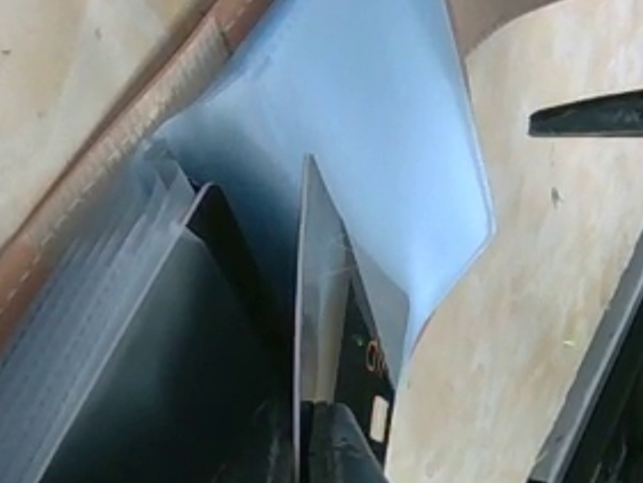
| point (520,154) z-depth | 10.5 inches. |
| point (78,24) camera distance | 5.0 inches. |
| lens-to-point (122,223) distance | 4.9 inches. |
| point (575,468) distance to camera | 14.0 inches. |
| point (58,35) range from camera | 4.9 inches. |
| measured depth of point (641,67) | 13.8 inches. |
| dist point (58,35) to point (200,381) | 1.9 inches. |
